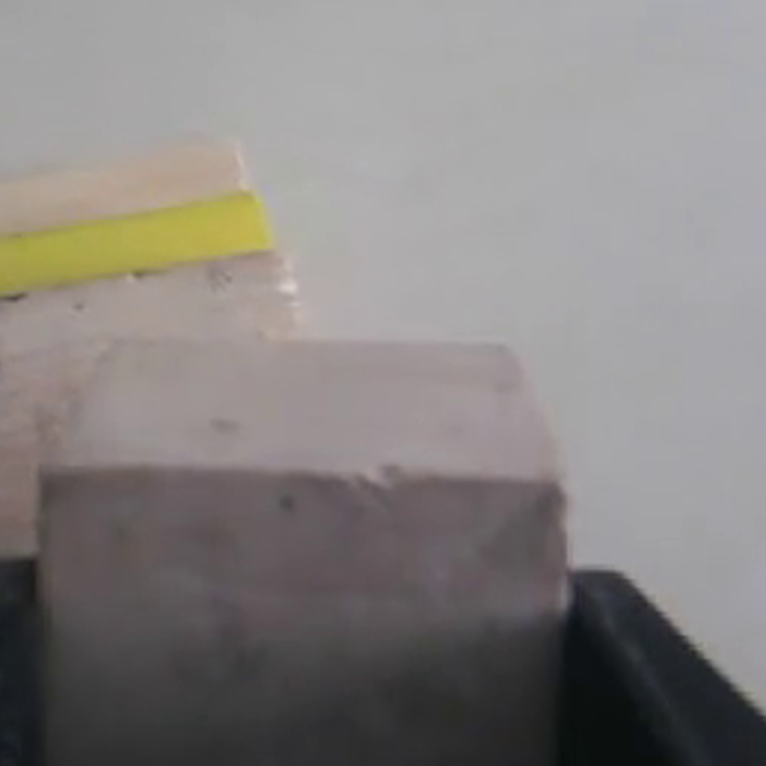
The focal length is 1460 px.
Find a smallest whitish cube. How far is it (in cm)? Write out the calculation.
Location: (307, 535)
Opposite edges: (46, 634), (559, 646)
Span in the image = √((559 - 46)² + (646 - 634)²) = 513 px
True span ≈ 3.7 cm
Distance = focal length · true span / span in the image = 1460 · 3.7 / 513 = 10.5 cm
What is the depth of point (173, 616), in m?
0.106
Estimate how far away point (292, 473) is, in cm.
10.4
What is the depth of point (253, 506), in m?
0.104
